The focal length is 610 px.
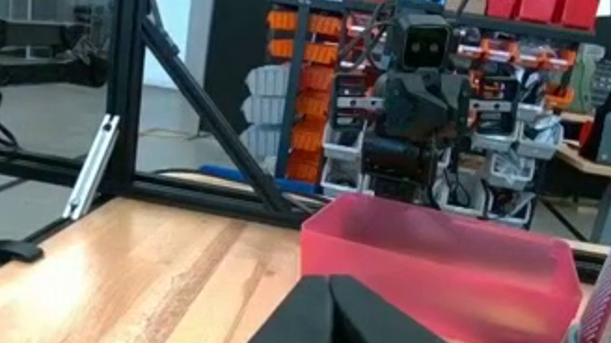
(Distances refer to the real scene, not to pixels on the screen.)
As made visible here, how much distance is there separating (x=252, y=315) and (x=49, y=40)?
0.526m

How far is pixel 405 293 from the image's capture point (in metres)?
0.561

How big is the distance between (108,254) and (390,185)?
34.5 centimetres

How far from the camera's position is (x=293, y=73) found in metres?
2.703

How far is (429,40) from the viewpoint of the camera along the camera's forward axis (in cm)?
59.6

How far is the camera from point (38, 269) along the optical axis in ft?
1.804

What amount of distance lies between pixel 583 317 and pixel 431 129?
215 mm

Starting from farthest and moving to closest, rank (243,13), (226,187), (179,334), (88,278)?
1. (243,13)
2. (226,187)
3. (88,278)
4. (179,334)

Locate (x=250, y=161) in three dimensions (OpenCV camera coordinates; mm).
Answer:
(-73, -12, 776)

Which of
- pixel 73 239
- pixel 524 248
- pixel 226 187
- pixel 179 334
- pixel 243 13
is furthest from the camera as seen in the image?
pixel 243 13

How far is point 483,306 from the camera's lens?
1.792 ft

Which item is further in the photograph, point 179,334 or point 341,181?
point 341,181

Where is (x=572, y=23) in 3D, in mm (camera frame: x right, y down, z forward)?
(927, -514, 2177)

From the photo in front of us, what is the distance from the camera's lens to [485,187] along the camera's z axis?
7.628 feet

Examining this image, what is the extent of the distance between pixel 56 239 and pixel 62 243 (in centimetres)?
1.3

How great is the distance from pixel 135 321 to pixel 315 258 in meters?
0.179

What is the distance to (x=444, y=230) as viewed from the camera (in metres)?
0.720

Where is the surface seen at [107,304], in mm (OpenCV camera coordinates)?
(-173, 116, 509)

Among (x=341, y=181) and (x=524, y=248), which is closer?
(x=524, y=248)

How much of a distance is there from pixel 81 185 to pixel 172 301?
254 millimetres

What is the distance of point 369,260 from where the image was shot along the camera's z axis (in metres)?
0.562

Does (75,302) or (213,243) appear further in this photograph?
(213,243)

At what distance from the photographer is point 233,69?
12.845ft
